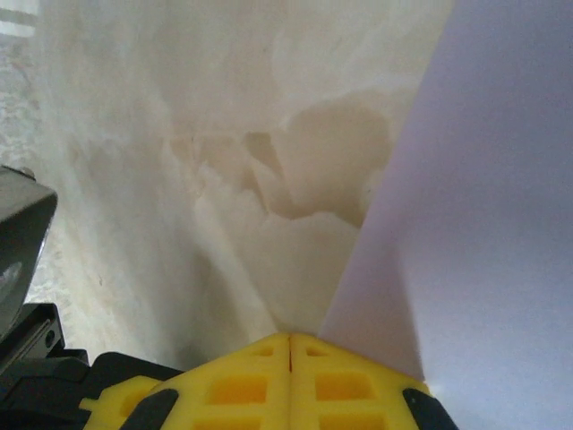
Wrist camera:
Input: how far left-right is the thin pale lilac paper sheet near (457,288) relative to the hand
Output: 3.0 centimetres right
